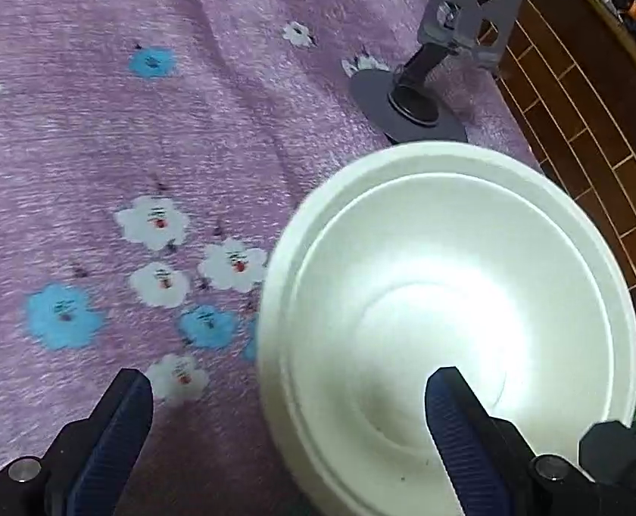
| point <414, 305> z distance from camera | 20.1 centimetres |
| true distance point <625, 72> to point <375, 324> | 76.5 centimetres |
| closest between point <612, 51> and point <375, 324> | Point <375, 324> |
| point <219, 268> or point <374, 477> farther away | Point <219, 268> |
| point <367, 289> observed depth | 19.0 centimetres |
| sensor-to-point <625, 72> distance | 63.9 centimetres |
